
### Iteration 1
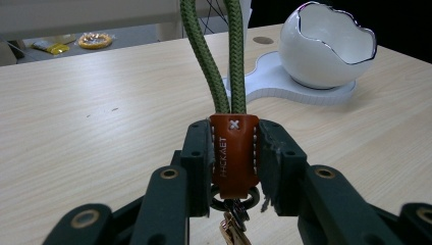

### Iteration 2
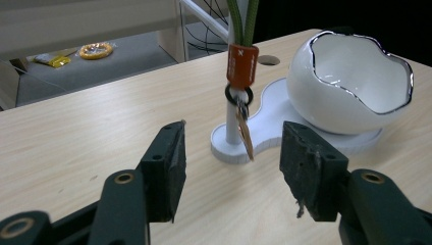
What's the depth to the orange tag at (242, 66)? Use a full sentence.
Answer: The camera is separated from the orange tag at (242, 66) by 7.2 inches.
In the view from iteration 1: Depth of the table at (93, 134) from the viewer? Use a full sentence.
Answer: Seen from the camera, the table at (93, 134) lies at a depth of 10.1 inches.
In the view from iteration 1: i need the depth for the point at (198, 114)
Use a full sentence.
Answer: In camera coordinates, the point at (198, 114) has a depth of 11.7 inches.
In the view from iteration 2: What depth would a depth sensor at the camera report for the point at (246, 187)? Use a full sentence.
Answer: The distance between the lens and the point at (246, 187) is 9.4 inches.
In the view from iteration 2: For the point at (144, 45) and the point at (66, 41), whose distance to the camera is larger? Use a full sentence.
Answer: Comparing the point at (66, 41) and the point at (144, 45), the more distant object is the point at (144, 45).
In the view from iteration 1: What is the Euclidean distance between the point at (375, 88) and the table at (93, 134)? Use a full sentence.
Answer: The estimated distance from the table at (93, 134) to the point at (375, 88) is 17.4 inches.
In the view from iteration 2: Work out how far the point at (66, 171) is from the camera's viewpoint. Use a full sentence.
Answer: The distance from the camera to the point at (66, 171) is 9.9 inches.
